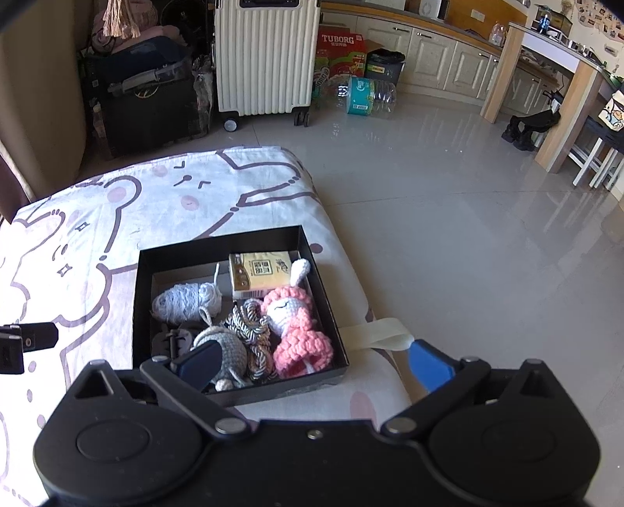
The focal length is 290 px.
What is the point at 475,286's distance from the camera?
63.0cm

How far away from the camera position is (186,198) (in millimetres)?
454

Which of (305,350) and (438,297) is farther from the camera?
(438,297)

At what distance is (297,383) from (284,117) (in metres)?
1.079

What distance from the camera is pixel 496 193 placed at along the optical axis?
909 mm

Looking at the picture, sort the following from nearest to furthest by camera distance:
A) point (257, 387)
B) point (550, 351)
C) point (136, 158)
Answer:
point (257, 387) → point (550, 351) → point (136, 158)

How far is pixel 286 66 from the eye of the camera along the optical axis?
31.95 inches

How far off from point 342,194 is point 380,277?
0.915 feet

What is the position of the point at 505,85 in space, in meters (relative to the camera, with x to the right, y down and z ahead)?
(1.168, -1.154, 1.241)

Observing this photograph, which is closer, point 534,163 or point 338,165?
point 338,165

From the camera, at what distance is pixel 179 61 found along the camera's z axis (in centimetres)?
71.6

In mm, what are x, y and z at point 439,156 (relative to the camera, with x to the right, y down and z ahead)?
(475, -449, 1002)

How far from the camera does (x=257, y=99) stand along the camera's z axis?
0.892 m

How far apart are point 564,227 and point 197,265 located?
4.247ft

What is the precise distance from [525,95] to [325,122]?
1925 mm

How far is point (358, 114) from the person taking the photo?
111.3cm

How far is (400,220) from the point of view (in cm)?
73.3

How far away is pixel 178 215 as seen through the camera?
42.7 centimetres

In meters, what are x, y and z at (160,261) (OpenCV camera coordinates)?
(-0.189, -0.011, 0.313)

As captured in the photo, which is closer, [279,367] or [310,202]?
[279,367]

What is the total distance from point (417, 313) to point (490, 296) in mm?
220

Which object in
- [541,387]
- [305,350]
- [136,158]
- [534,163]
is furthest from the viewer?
[534,163]

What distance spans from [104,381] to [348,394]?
0.267m
